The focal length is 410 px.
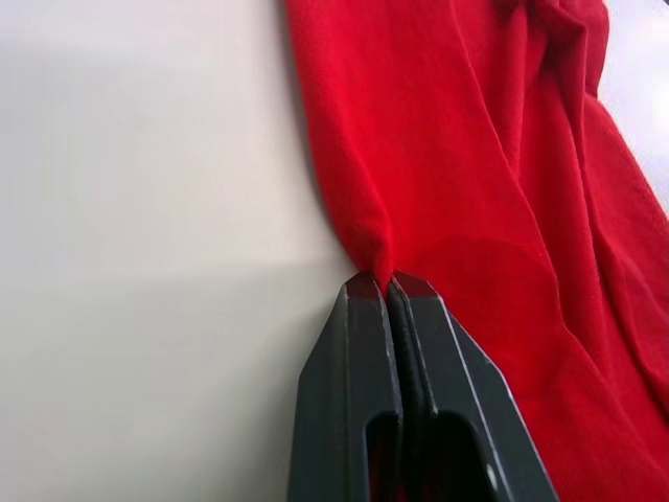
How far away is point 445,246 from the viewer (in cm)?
10.9

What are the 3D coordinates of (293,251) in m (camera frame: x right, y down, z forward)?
(-0.010, 0.001, 0.098)

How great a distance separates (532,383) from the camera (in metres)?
0.10

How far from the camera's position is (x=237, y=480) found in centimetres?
7.6

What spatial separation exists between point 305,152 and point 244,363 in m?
0.06

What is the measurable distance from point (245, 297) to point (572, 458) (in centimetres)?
7.7

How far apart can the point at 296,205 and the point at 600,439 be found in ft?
0.28

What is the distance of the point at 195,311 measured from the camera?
0.277ft

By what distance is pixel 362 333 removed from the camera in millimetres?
66

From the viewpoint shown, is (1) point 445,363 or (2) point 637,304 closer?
(1) point 445,363

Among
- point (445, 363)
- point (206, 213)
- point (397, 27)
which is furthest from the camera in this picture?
point (397, 27)

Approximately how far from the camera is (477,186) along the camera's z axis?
0.12m

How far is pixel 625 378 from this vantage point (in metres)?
0.12

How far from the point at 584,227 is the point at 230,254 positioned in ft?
0.36

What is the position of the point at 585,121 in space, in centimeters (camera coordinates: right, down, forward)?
(10.1, -5.1, 16.6)

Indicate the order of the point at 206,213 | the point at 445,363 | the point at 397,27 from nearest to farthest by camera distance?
1. the point at 445,363
2. the point at 206,213
3. the point at 397,27

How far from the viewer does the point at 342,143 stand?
0.10 meters

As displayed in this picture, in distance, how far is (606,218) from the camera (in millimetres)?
151

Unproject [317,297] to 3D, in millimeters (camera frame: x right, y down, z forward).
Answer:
(-4, 11, 97)

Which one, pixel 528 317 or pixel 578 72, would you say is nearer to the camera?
pixel 528 317

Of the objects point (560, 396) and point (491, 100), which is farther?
point (491, 100)

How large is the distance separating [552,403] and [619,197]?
0.330 ft
